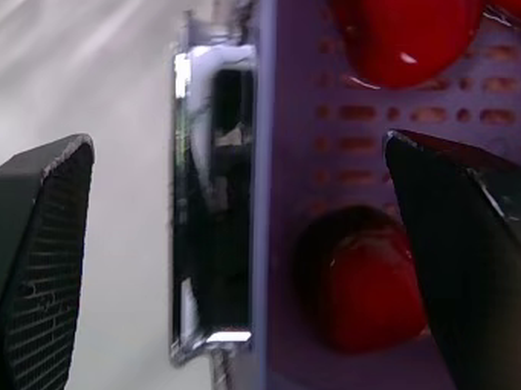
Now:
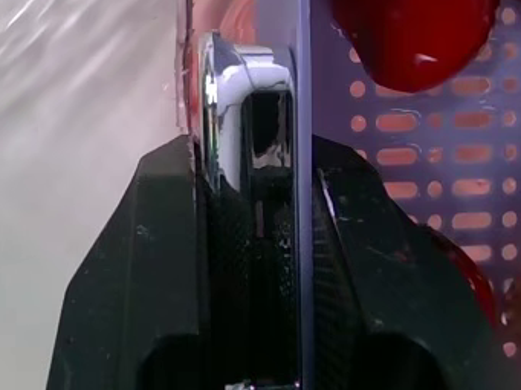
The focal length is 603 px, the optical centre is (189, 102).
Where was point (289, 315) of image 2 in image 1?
on the gripper
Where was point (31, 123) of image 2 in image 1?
[23, 102]
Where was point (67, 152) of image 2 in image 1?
hidden
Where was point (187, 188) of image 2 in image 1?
on the gripper
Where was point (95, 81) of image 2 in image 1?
[107, 52]
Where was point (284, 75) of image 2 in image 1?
moved
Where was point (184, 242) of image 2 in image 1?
on the gripper
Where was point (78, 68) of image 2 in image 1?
[86, 33]
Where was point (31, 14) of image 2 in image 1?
out of view
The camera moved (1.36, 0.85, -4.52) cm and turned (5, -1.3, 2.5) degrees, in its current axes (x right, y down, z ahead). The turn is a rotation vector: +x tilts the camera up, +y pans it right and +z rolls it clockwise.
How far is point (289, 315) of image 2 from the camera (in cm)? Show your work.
Match in image 1: it moves with the camera, so can't triangulate
Depth ≈ 7.1 cm
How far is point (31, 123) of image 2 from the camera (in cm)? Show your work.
Match in image 1: (23, 102)
Lens distortion: small
Without the rotation = (23, 102) rotated by (-5, 1.3, -2.5) degrees = (38, 162)
Disparity in y = 162 - 123 = 39 px
Pixels from centre = 162 - 102 = 60 px
Depth = (focal length * move down - pixels from centre * move ahead) / disparity = (603 * 0.85 - 60 * (-4.52)) / 39 = (512.55 - (-271.2)) / 39 = 783.75 / 39 = 20.1 cm
